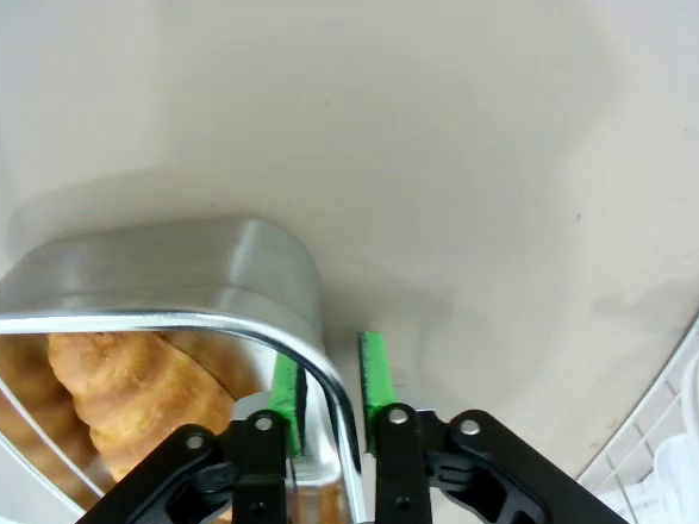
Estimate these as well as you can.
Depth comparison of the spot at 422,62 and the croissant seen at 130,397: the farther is the croissant seen at 130,397.
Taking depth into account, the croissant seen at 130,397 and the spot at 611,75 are 184 millimetres apart.
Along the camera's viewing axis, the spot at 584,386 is 165 millimetres out.
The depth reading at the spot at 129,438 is 137 millimetres.
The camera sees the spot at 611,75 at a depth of 96 millimetres.
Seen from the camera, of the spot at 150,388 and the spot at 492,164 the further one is the spot at 150,388.
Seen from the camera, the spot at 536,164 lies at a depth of 111 millimetres.
